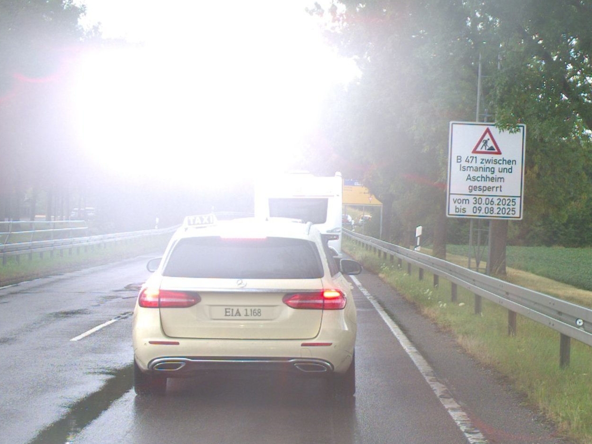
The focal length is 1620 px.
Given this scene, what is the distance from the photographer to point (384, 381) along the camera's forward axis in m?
15.1

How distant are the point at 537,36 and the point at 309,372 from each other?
17513 millimetres

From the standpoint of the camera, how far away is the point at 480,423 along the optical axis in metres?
12.0

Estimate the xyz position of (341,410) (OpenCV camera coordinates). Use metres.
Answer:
(0.35, 1.45, 12.50)

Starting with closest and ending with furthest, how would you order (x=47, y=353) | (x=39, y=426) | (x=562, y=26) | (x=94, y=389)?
(x=39, y=426) < (x=94, y=389) < (x=47, y=353) < (x=562, y=26)

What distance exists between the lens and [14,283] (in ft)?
116

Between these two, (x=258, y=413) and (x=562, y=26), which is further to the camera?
(x=562, y=26)

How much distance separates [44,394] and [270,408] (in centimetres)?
241

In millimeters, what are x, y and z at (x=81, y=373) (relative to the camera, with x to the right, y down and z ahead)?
(-2060, 1448, 15580)

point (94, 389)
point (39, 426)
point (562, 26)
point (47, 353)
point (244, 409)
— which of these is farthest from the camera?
point (562, 26)

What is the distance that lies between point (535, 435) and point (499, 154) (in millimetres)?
31178

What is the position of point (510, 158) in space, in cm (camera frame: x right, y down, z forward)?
(562, -165, 4216)

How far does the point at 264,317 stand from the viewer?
12.4 metres

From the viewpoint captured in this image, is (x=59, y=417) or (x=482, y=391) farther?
(x=482, y=391)

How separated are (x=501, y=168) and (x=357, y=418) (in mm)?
30425

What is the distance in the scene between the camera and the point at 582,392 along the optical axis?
43.4 ft

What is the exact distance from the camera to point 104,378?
15.1 m

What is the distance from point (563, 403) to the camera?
500 inches

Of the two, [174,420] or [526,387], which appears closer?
[174,420]

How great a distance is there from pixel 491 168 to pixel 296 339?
30239 millimetres

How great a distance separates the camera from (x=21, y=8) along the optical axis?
74.3 metres

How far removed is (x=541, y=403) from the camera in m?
12.7

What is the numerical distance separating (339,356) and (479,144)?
30.2 metres
